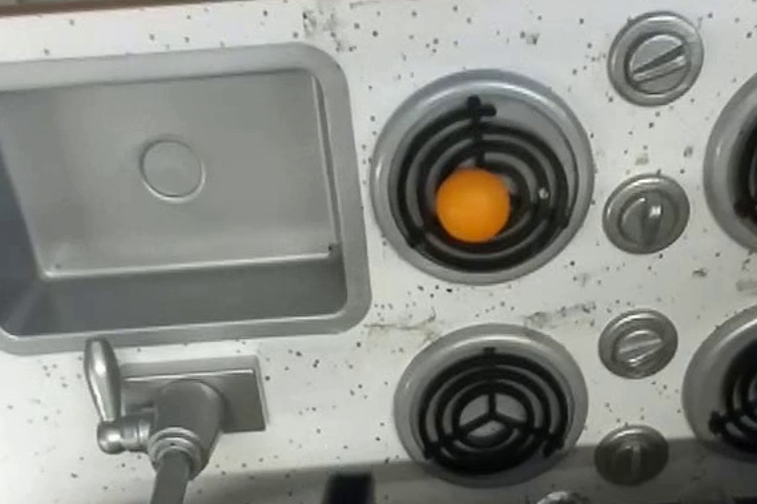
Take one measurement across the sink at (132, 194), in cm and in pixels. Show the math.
Physical size ≈ 18.3 cm
Endpoints: (122, 56), (143, 345)
Size in the image = √((143 − 122)² + (345 − 56)²) = 290 px
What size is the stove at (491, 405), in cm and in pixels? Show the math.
Physical size ≈ 13.1 cm
Endpoints: (394, 405), (587, 405)
Size in the image = 587 − 394 = 193 px
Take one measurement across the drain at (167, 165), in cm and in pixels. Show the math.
Physical size ≈ 4.2 cm
Endpoints: (147, 145), (194, 193)
Size in the image = √((194 − 147)² + (193 − 145)²) = 67 px
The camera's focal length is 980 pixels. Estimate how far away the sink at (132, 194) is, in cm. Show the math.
Depth = focal length × physical size / size in the image = 980 × 18.3 / 290 = 61.8 cm
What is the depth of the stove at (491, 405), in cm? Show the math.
Depth = focal length × physical size / size in the image = 980 × 13.1 / 193 = 66.5 cm
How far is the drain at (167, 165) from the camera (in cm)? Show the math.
Depth = focal length × physical size / size in the image = 980 × 4.2 / 67 = 61.4 cm
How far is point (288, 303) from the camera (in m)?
0.64
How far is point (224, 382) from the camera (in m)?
0.65
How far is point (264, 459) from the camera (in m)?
0.69
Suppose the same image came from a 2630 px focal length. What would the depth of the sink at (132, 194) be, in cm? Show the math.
Depth = focal length × physical size / size in the image = 2630 × 18.3 / 290 = 166.0 cm
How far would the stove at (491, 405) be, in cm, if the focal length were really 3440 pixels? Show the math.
Depth = focal length × physical size / size in the image = 3440 × 13.1 / 193 = 233.5 cm
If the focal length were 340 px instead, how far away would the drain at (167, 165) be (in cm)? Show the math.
Depth = focal length × physical size / size in the image = 340 × 4.2 / 67 = 21.3 cm
